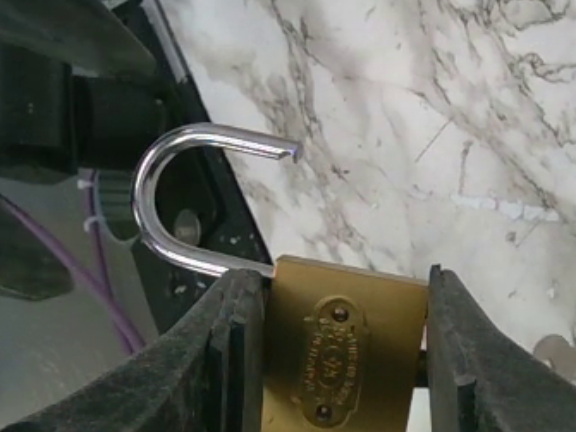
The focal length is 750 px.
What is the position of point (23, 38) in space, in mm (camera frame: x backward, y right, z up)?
(-141, -48, 32)

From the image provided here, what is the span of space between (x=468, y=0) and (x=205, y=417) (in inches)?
11.66

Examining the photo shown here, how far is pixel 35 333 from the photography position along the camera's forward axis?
2.308 ft

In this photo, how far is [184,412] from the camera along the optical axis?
0.09 metres

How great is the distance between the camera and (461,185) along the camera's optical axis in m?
0.35

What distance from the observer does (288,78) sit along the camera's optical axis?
17.56 inches

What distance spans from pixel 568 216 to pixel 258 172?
211mm

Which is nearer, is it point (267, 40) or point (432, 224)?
point (432, 224)

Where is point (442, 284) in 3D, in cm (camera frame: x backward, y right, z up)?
(-12.8, 2.7, -1.2)

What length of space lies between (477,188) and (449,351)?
0.26m

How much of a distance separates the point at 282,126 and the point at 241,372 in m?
0.34

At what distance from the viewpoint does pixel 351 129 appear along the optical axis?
40.5cm

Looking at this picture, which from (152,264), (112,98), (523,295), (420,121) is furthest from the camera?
(152,264)

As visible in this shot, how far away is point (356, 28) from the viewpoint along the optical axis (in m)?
0.40

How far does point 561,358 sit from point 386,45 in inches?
7.13

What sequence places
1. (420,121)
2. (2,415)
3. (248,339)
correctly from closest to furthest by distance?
(248,339) < (420,121) < (2,415)

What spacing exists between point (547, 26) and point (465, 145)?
0.219ft

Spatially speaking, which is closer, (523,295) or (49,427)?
(49,427)

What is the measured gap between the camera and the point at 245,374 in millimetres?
121

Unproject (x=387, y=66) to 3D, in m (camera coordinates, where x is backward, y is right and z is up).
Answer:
(-0.385, 0.053, 0.078)

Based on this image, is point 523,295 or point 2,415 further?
point 2,415

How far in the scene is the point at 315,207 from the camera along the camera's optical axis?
0.43m

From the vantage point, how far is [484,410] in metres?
0.08
